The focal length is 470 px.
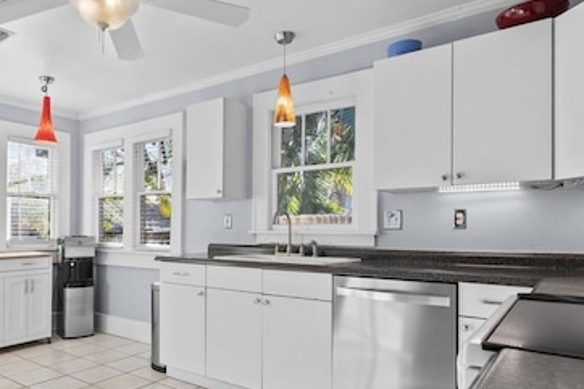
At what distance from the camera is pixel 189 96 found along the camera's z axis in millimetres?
4494

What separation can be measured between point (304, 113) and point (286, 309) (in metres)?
1.62

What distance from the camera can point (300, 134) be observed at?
3840 mm

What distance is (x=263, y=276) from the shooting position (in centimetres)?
304

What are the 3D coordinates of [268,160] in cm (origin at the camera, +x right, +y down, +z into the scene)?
(-22, -27, 390)

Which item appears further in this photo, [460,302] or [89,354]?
[89,354]

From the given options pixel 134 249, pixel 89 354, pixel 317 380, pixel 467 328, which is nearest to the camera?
pixel 467 328

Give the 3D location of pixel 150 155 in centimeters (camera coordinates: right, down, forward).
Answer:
(-150, -40, 479)

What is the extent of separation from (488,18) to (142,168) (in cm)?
333

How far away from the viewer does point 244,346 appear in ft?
10.1

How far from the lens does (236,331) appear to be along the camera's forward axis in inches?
123

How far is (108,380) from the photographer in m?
3.32

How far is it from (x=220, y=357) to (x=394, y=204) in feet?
5.29

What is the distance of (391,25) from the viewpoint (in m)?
3.38

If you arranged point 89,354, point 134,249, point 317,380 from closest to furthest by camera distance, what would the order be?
point 317,380 < point 89,354 < point 134,249

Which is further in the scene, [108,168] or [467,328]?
[108,168]

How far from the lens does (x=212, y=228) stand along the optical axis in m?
4.24

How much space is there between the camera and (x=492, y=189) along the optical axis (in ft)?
9.80

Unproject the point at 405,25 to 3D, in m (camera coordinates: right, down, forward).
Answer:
(0.72, -1.11, 3.35)

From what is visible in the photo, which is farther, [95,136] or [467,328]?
[95,136]

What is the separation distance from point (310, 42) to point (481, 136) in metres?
1.48

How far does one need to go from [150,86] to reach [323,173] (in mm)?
1993

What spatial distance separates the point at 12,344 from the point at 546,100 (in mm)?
4533
